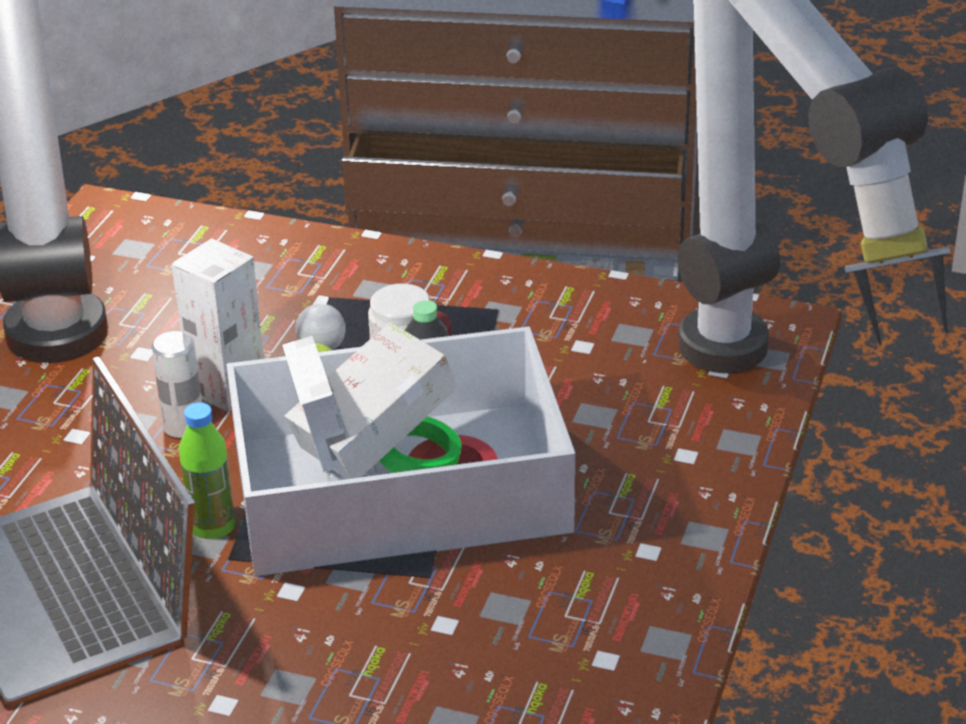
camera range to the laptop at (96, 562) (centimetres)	227
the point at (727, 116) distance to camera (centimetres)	239
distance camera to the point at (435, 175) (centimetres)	401
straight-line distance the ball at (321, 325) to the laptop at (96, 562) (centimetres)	48
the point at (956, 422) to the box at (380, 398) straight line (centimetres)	197
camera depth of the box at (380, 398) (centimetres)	228
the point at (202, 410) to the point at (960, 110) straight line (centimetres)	321
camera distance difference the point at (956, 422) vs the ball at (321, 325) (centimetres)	136
